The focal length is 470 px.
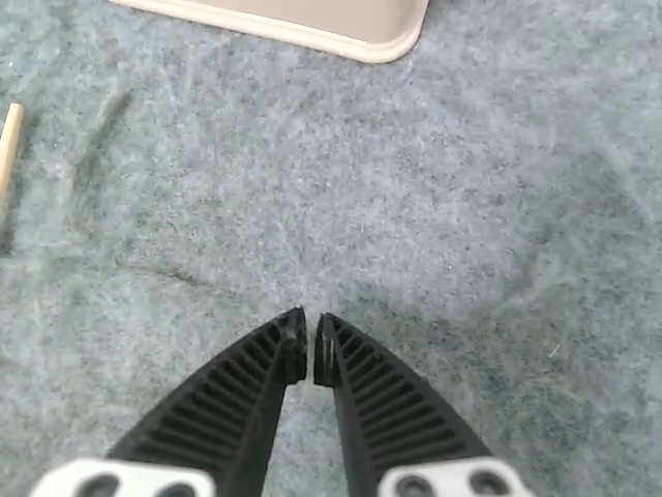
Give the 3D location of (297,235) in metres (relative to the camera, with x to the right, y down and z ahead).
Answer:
(-0.010, -0.003, 0.168)

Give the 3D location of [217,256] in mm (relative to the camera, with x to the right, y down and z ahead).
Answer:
(-39, 4, 167)

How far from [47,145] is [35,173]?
1.2 cm

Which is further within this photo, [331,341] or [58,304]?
[58,304]

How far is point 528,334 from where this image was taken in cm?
15.2

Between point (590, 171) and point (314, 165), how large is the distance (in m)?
0.098

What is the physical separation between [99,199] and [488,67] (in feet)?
0.512

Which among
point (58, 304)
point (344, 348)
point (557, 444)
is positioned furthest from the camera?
point (58, 304)

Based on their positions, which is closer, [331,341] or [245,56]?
[331,341]

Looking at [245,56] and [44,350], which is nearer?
[44,350]

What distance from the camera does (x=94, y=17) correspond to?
20.2 centimetres

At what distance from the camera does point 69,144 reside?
0.184 m

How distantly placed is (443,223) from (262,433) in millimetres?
101

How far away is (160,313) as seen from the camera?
0.529 ft

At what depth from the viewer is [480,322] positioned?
0.506 feet

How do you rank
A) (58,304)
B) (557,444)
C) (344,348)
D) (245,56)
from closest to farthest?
(344,348) < (557,444) < (58,304) < (245,56)

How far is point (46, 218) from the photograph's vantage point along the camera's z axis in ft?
0.573

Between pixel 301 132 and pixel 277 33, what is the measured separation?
0.146 feet

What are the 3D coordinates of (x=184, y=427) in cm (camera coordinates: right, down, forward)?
(-2.6, 3.4, 8.7)

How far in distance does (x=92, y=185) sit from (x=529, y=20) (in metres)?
0.181

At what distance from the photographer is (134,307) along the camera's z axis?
16.2cm

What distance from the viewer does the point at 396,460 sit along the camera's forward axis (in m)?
0.081

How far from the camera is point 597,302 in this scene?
0.505ft
